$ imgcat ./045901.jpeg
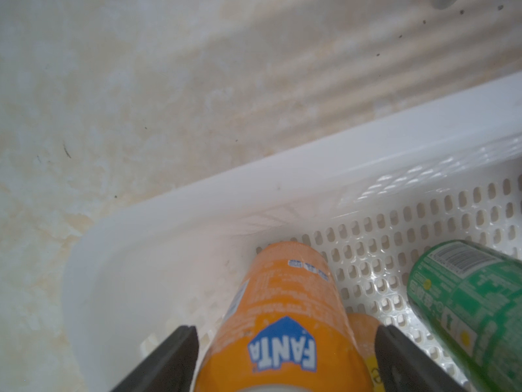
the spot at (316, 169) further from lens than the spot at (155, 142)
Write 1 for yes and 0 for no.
0
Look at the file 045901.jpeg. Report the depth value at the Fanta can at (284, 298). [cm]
Approximately 8.3cm.
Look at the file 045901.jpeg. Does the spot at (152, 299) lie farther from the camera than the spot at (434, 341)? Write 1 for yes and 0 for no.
0
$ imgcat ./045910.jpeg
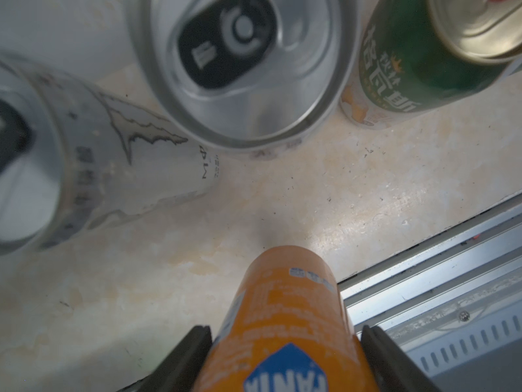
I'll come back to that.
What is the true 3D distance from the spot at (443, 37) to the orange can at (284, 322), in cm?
About 11.1cm.
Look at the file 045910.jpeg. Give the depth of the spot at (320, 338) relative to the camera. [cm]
It's about 6.6cm away.
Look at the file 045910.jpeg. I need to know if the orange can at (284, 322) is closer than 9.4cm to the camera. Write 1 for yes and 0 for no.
1
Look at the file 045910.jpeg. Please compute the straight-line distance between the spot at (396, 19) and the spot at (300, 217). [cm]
That's roughly 14.4cm.
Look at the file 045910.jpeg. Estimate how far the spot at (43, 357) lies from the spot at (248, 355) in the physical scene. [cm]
Looks like 31.1cm.
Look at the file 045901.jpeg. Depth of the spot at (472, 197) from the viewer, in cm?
I'd estimate 14.1cm.
